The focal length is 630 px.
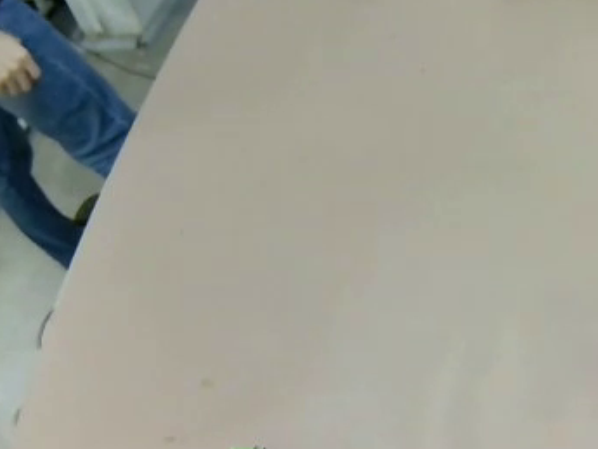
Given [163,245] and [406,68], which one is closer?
[163,245]

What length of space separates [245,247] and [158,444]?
0.20 meters

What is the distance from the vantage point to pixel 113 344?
0.58 metres

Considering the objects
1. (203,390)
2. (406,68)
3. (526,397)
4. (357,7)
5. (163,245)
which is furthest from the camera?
(357,7)

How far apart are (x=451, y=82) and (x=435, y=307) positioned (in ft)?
0.90

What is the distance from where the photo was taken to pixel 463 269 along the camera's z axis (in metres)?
0.55

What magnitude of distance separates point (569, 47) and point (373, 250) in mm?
352

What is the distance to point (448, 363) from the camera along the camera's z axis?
50.6 cm

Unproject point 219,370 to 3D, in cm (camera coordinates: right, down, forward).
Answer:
(-7.2, 12.7, 54.4)

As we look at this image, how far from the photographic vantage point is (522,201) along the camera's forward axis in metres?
0.57

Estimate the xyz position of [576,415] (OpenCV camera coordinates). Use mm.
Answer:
(222, 154, 457)

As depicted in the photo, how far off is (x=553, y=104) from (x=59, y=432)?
1.975ft

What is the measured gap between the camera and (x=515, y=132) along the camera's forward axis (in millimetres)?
620

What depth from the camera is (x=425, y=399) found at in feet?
1.62

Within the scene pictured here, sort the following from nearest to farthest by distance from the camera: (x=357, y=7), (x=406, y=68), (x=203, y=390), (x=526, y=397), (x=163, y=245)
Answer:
(x=526, y=397) < (x=203, y=390) < (x=163, y=245) < (x=406, y=68) < (x=357, y=7)

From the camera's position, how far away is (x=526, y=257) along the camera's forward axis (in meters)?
0.54

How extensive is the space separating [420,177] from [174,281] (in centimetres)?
26.2

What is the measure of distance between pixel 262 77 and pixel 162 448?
0.43 meters

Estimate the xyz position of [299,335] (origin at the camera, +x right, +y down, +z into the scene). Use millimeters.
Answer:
(-1, 97, 547)

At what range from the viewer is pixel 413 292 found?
54.8 centimetres

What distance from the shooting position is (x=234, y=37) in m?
0.79

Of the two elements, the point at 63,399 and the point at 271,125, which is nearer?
the point at 63,399

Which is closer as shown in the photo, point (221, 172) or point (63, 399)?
point (63, 399)
